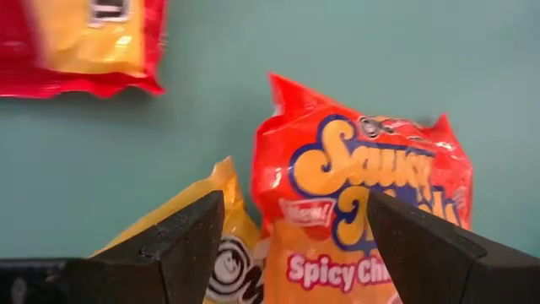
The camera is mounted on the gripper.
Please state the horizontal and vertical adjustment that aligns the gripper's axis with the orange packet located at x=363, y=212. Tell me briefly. Move the gripper 2.6 cm to the right and 0.3 cm down.
